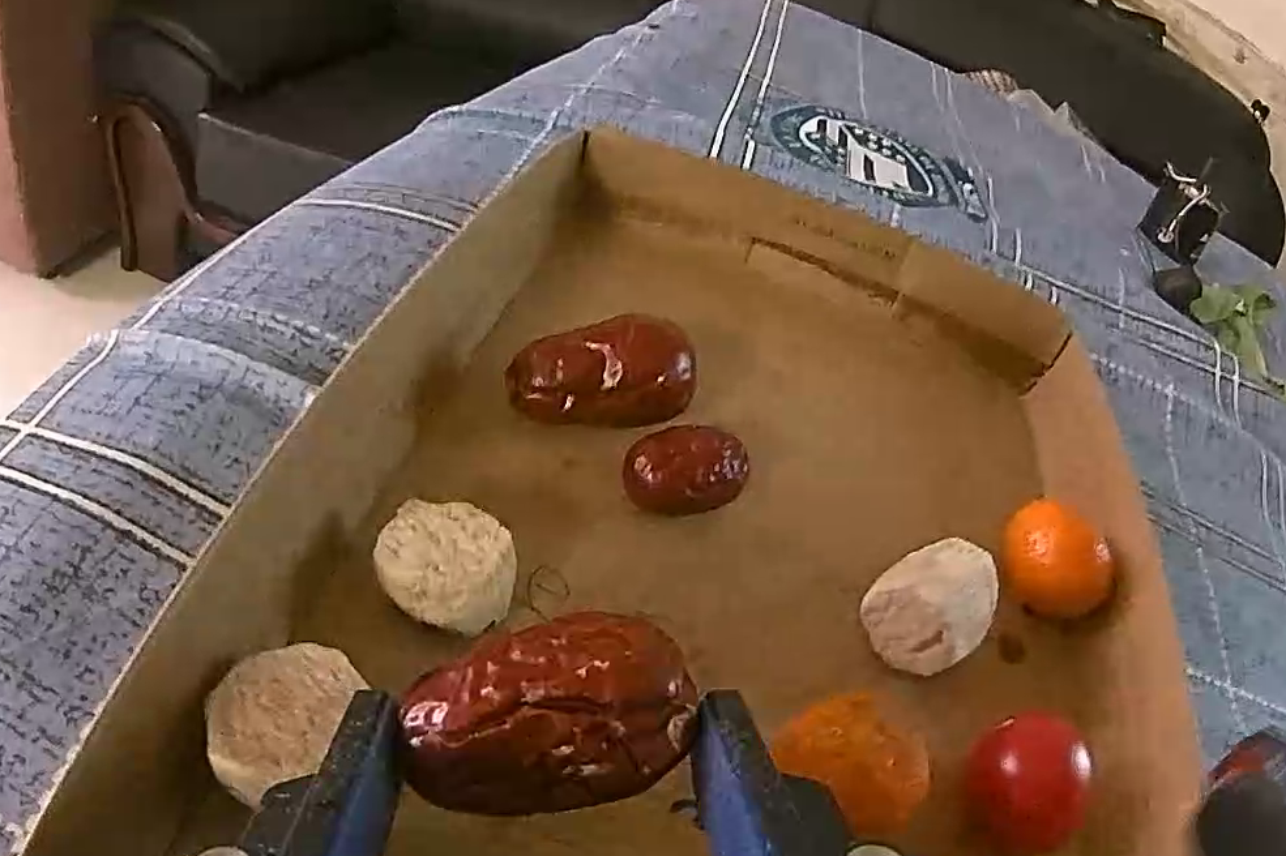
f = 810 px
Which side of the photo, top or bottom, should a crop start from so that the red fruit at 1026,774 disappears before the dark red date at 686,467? Bottom.
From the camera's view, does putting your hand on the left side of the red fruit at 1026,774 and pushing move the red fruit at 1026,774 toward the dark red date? No.
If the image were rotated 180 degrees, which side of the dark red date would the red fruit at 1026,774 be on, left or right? Left.
